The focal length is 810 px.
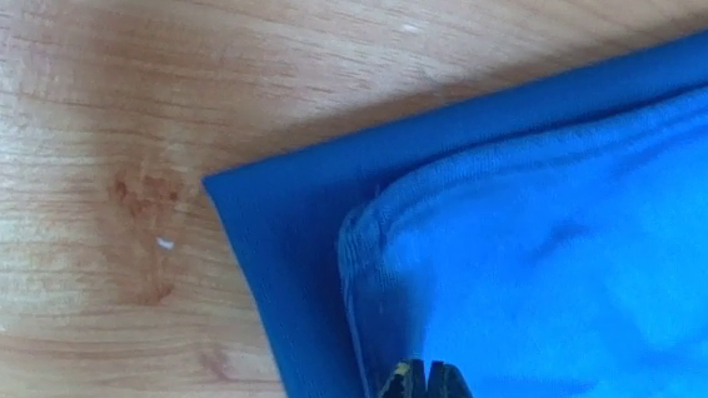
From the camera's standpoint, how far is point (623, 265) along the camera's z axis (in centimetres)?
16.6

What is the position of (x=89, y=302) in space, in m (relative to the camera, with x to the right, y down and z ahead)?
(-0.045, 0.018, 0.142)

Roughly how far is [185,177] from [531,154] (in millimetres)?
62

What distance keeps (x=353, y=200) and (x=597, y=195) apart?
4.9 cm

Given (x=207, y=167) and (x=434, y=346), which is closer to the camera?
(x=207, y=167)

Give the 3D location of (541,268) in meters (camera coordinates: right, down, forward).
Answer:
(0.038, 0.014, 0.161)

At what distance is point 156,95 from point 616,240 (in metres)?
0.09

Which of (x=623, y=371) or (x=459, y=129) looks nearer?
(x=459, y=129)

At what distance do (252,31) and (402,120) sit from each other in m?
0.03

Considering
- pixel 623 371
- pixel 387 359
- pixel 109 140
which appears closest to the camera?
pixel 109 140

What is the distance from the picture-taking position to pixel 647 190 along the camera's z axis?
0.526 feet

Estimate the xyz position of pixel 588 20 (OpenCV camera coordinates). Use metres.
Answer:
(0.042, -0.031, 0.144)

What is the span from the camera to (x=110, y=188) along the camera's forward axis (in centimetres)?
13.5

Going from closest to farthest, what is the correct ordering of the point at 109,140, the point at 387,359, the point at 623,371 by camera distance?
the point at 109,140, the point at 387,359, the point at 623,371

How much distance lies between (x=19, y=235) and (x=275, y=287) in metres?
0.04

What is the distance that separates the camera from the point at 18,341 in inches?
5.56

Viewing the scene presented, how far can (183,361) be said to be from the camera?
0.15 metres

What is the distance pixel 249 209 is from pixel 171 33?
0.102ft

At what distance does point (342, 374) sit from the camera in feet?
0.52

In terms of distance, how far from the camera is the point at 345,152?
142 mm

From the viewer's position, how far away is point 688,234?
0.549 ft

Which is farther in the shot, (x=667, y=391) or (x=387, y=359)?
(x=667, y=391)

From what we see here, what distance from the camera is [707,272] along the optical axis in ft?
0.57
